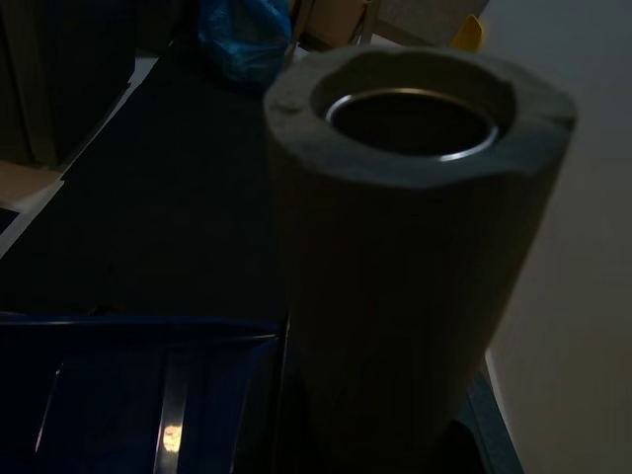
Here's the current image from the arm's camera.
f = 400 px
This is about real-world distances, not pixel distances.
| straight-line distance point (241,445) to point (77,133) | 113.0 centimetres |
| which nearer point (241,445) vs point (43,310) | point (241,445) |
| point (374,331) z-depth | 5.4 centimetres |
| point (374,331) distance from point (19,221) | 103.7 centimetres |
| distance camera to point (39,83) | 79.3 centimetres |
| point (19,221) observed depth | 86.4 centimetres |
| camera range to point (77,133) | 99.3 centimetres |
